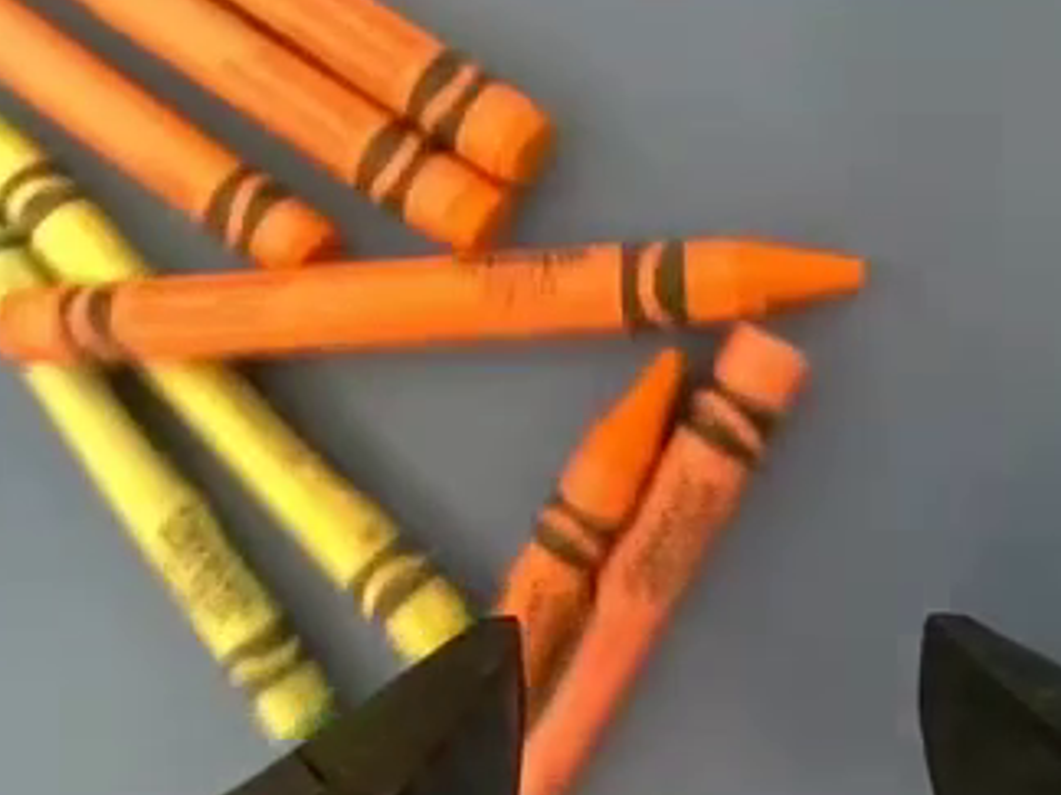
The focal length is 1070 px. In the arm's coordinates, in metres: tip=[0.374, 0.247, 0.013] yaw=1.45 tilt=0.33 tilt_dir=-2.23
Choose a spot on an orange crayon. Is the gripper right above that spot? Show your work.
Orange crayon: pixel (646, 282)
Spot straight below the gripper: (749, 638)
Error right in the picture ≈ -0.011 m
Error up in the picture ≈ 0.039 m
Picture right, in the arm's axes = (cos(yaw), sin(yaw)) = (cos(1.45), sin(1.45)) = (0.121, 0.993)
Picture up, in the arm's axes = (-sin(yaw), cos(yaw)) = (-0.993, 0.121)
Move = error right × picture right + error up × picture up = -0.011 × (0.121, 0.993) + 0.039 × (-0.993, 0.121) = (-0.040, -0.006) m
New position = tip + move = (0.374, 0.247) + (-0.040, -0.006) = (0.334, 0.241) m
Distance to move = √((-0.040)² + (-0.006)²) = 0.040 m
Lined up (within 0.02 m)? 0.040 ≥ 0.02, so no
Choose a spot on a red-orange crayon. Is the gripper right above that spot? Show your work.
Red-orange crayon: pixel (735, 410)
Spot straight below the gripper: (749, 638)
Error right in the picture ≈ -0.001 m
Error up in the picture ≈ 0.026 m
Picture right, in the arm's axes = (cos(yaw), sin(yaw)) = (cos(1.45), sin(1.45)) = (0.121, 0.993)
Picture up, in the arm's axes = (-sin(yaw), cos(yaw)) = (-0.993, 0.121)
Move = error right × picture right + error up × picture up = -0.001 × (0.121, 0.993) + 0.026 × (-0.993, 0.121) = (-0.026, 0.002) m
New position = tip + move = (0.374, 0.247) + (-0.026, 0.002) = (0.348, 0.249) m
Distance to move = √((-0.026)² + 0.002²) = 0.026 m
Lined up (within 0.02 m)? 0.026 ≥ 0.02, so no
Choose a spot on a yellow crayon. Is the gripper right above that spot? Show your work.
Yellow crayon: pixel (165, 518)
Spot straight below the gripper: (749, 638)
Error right in the picture ≈ -0.069 m
Error up in the picture ≈ 0.011 m
Picture right, in the arm's axes = (cos(yaw), sin(yaw)) = (cos(1.45), sin(1.45)) = (0.121, 0.993)
Picture up, in the arm's axes = (-sin(yaw), cos(yaw)) = (-0.993, 0.121)
Move = error right × picture right + error up × picture up = -0.069 × (0.121, 0.993) + 0.011 × (-0.993, 0.121) = (-0.019, -0.067) m
New position = tip + move = (0.374, 0.247) + (-0.019, -0.067) = (0.355, 0.180) m
Distance to move = √((-0.019)² + (-0.067)²) = 0.070 m
Lined up (within 0.02 m)? 0.070 ≥ 0.02, so no
